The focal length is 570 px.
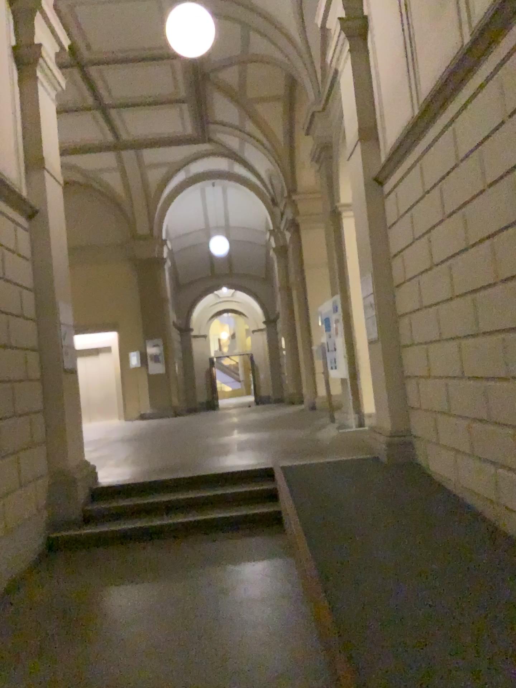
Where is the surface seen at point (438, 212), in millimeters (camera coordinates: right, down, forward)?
(1337, -916, 4234)

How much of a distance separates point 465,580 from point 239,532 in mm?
2180

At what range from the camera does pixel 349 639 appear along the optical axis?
102 inches

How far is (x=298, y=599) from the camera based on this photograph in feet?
10.6

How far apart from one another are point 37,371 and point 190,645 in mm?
2889

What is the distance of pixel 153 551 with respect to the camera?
4441mm

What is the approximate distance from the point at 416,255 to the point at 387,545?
7.99 feet

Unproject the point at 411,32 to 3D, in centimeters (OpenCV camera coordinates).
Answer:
(121, -238, 449)

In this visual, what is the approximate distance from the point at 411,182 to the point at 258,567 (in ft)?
10.6

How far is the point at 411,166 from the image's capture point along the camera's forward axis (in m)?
4.73

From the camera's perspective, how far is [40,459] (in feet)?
15.8

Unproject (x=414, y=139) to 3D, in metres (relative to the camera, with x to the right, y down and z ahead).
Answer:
(1.26, -1.58, 4.61)

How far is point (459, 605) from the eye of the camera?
2.68m

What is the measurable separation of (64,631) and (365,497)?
7.35ft

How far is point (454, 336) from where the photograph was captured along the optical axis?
4176 mm

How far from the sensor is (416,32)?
4.40 m

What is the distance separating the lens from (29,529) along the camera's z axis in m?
4.43

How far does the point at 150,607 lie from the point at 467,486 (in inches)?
90.4
